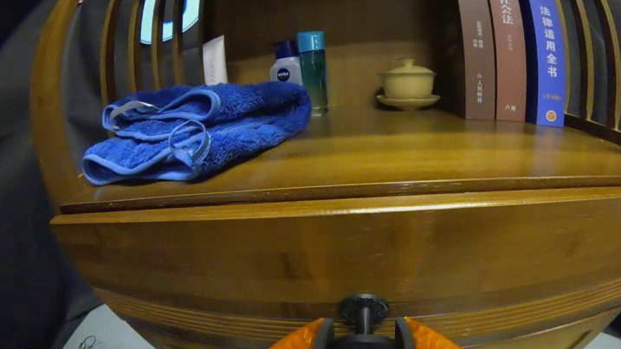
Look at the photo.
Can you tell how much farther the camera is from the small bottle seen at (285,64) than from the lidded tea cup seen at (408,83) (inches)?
2.5

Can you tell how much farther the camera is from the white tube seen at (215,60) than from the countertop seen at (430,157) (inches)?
9.2

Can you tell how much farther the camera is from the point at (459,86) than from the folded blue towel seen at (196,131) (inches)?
3.9

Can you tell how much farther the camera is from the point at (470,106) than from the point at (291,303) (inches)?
5.1

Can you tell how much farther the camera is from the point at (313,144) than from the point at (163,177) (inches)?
1.5

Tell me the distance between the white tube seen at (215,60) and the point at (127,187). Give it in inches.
11.4

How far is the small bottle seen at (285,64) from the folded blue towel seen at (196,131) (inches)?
10.2

